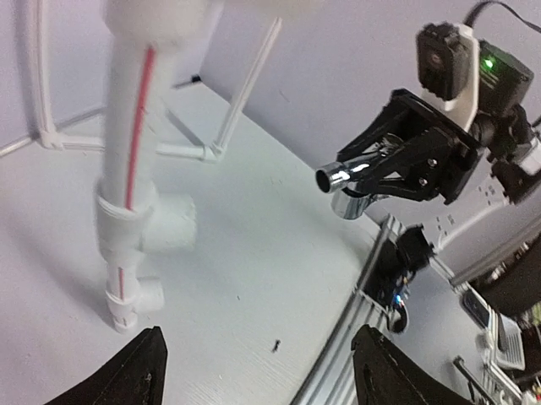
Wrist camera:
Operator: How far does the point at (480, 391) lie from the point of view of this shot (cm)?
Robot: Approximately 47.1 cm.
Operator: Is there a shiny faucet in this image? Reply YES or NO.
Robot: YES
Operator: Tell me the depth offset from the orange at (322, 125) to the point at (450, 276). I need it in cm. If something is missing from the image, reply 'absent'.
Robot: absent
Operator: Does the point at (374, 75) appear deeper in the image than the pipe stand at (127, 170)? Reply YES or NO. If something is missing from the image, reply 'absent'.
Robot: YES
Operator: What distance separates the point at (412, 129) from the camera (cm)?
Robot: About 21.3 cm from the camera.
